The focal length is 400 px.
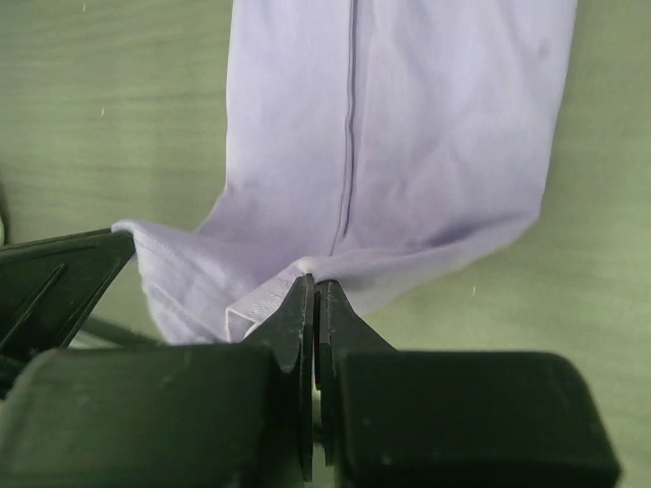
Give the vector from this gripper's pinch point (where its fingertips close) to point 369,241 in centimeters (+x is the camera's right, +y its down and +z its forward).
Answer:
(3.1, -1.9, 11.9)

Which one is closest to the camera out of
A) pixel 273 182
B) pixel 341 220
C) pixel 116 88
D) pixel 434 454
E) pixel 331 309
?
pixel 434 454

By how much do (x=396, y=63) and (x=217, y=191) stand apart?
0.174 metres

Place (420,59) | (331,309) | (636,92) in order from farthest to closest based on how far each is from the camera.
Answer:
(420,59) > (636,92) > (331,309)

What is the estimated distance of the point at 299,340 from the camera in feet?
0.295

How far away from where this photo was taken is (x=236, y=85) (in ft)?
1.012

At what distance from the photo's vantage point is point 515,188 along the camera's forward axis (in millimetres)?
228

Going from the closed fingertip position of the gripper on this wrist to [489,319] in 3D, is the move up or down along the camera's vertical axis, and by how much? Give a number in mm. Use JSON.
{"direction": "down", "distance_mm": 29}

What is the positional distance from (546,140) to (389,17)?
122mm

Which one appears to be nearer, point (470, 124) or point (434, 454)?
point (434, 454)

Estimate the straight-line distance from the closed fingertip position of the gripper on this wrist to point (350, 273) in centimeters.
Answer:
1.9

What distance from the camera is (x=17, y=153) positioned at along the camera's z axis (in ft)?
1.517

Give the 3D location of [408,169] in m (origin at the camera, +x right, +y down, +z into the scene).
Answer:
(0.052, -0.048, 0.256)

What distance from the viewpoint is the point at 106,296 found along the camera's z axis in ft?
1.364

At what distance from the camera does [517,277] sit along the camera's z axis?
237 millimetres

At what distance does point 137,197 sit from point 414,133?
0.269 metres

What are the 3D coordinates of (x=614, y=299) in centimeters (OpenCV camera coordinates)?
(15.8, 3.1, 21.6)

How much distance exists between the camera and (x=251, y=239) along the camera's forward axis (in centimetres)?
30.4

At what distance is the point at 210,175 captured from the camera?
1.098 ft

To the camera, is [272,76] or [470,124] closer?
[470,124]

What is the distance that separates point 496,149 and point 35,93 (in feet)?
1.576

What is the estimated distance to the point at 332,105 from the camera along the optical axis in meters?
0.273

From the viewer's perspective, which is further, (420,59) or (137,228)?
(420,59)

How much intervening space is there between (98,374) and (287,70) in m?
0.287

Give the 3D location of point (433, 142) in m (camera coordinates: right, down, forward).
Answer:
(0.066, -0.063, 0.247)

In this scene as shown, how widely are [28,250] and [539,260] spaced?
272mm

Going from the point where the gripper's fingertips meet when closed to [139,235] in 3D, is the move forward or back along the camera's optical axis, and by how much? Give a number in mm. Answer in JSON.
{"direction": "forward", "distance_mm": 66}
